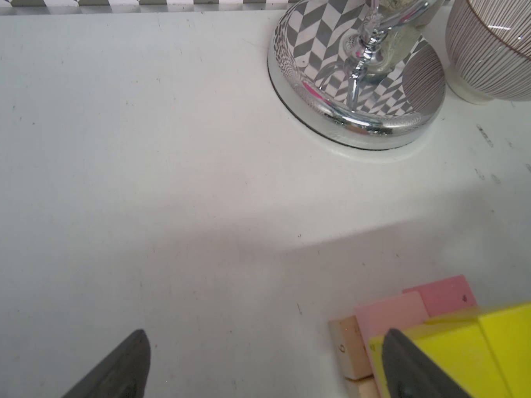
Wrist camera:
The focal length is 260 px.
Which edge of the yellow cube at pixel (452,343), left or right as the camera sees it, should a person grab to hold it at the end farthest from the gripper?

right

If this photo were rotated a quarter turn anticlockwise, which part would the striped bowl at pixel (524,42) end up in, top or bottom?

top

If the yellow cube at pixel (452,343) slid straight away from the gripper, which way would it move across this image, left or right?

right

